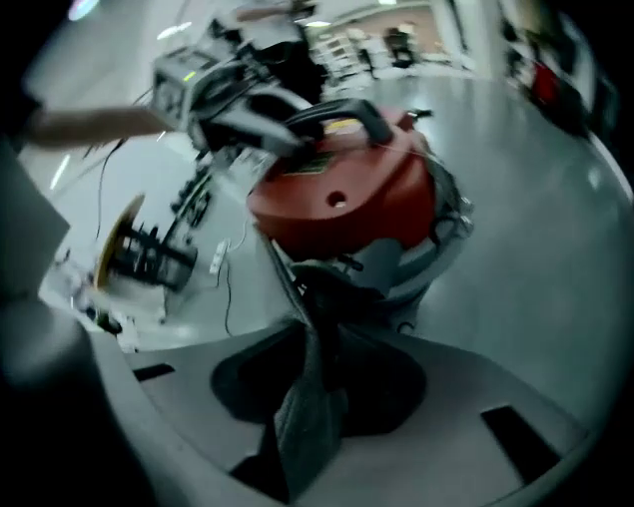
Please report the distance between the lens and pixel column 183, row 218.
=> 269.5 cm
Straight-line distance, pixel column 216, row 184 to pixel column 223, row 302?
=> 251.5 cm
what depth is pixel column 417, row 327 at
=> 37.1 cm
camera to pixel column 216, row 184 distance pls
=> 230.4 cm
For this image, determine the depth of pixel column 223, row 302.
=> 79.6 cm
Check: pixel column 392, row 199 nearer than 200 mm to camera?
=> yes
